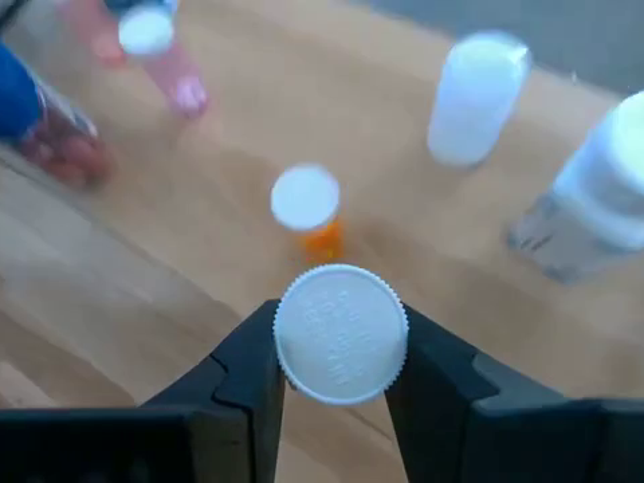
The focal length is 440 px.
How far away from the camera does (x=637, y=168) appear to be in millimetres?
134

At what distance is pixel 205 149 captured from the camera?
250 millimetres

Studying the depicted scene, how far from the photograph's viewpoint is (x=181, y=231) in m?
0.237

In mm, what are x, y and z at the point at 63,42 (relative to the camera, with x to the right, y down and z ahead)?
(-178, -137, 286)

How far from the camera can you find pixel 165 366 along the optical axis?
36.3cm

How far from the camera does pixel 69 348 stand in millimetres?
376

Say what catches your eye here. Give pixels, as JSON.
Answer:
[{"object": "shelf", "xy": [191, 309]}]

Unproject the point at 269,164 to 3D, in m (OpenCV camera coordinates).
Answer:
(-0.030, -0.043, 0.243)

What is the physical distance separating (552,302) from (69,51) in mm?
329

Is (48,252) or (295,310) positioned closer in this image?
(295,310)

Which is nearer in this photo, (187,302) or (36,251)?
(187,302)

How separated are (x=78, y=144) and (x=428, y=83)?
0.194 meters

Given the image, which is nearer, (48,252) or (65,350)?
(65,350)

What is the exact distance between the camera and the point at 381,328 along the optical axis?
83 mm

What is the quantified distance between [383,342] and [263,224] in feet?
0.523

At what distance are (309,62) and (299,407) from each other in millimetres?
253

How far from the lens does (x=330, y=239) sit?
20.2 cm

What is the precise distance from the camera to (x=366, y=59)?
0.839 ft
